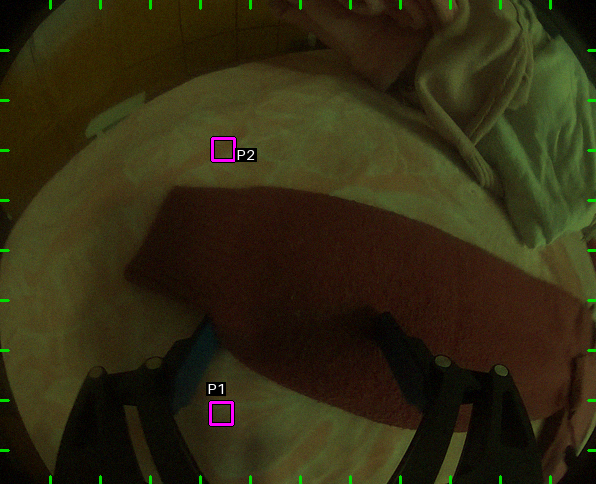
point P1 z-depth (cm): 8.4
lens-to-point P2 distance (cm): 16.6
